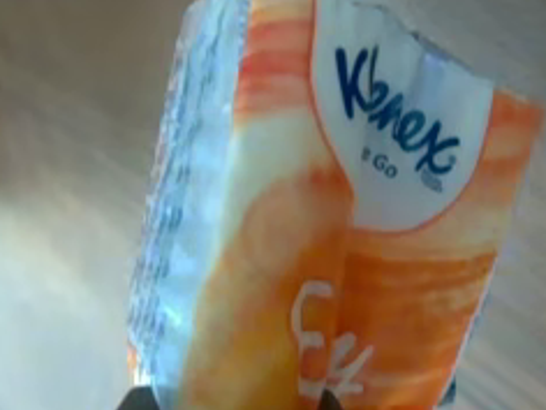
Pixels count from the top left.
distance camera the surface at (505, 272)
[A] 8.6 cm
[B] 15.0 cm
=> B
Range to the surface at (65, 144)?
[A] 29.0 cm
[B] 20.4 cm
[C] 58.2 cm
[D] 41.1 cm
=> A
Assess if the surface at (135, 59) is at a larger distance from the camera than the surface at (262, 116).
[A] No
[B] Yes
=> B
What's the z-distance of the surface at (264, 209) from the camera?
[A] 7.6 cm
[B] 12.3 cm
[C] 20.1 cm
[D] 4.7 cm
=> A
Please compute the straight-line distance between the surface at (65, 144) and the surface at (195, 24).
[A] 11.0 cm
[B] 40.9 cm
[C] 5.7 cm
[D] 21.2 cm
=> D
